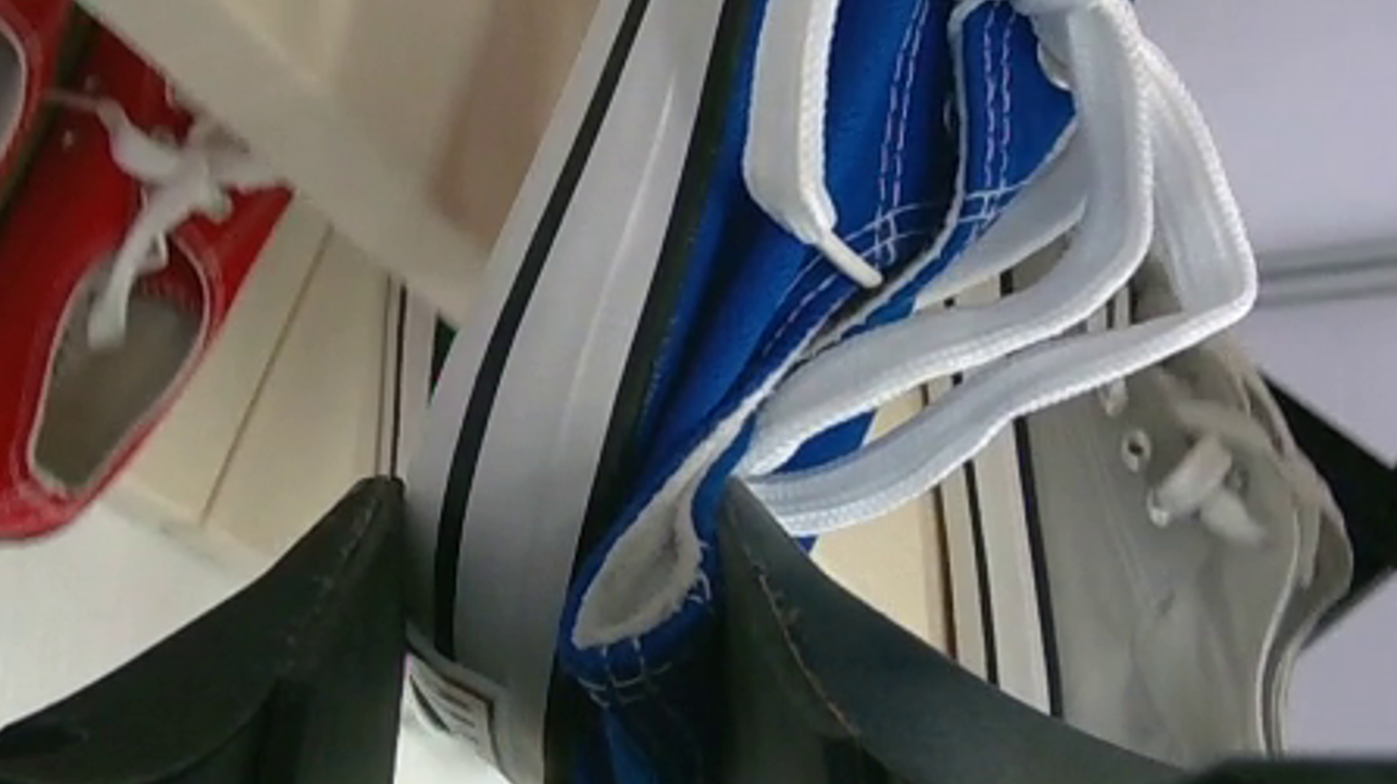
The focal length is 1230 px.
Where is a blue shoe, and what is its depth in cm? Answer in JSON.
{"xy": [870, 76], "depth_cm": 12.7}
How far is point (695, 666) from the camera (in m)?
0.127
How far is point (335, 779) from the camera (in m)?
0.094
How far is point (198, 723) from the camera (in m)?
0.076
